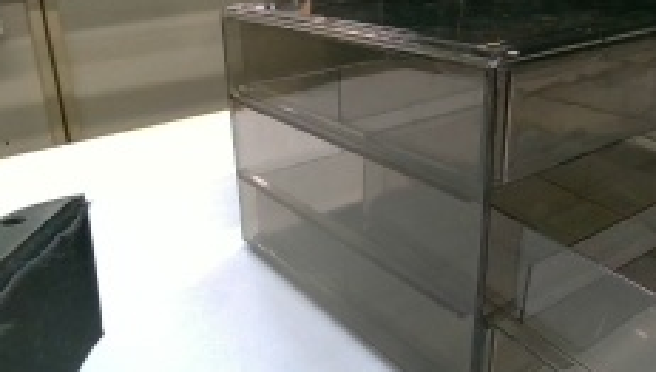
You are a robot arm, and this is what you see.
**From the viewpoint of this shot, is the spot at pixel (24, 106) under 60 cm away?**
No

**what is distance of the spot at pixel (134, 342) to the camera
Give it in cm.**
22.5 cm.

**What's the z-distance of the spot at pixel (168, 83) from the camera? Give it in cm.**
Its depth is about 128.0 cm.

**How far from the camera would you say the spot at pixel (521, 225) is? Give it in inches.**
6.5 in from the camera.

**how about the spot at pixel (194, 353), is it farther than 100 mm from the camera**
Yes

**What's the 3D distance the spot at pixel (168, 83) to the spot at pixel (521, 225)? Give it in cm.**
Roughly 120.0 cm.

